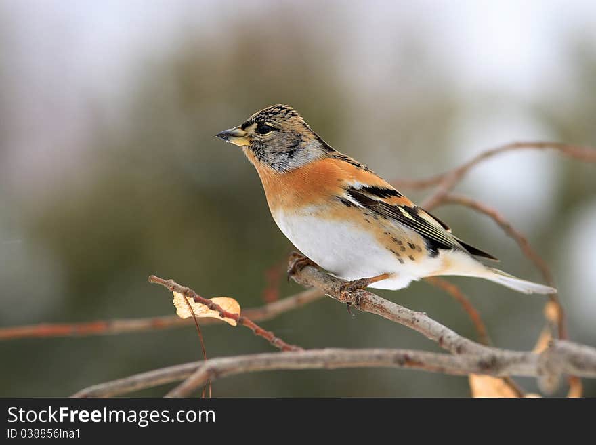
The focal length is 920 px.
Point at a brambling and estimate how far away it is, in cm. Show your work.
Position in the image: (352, 210)
Edge pixels: (222, 131), (555, 291)
Size in pixels = √((555 - 222)² + (291 - 131)²) = 369 px
Actual size ≈ 16.5 cm
Distance from the camera = focal length × actual size / size in pixels = 920 × 16.5 / 369 = 41.1 cm
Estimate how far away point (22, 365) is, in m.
0.563
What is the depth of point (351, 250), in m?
0.392
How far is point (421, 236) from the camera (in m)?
0.409
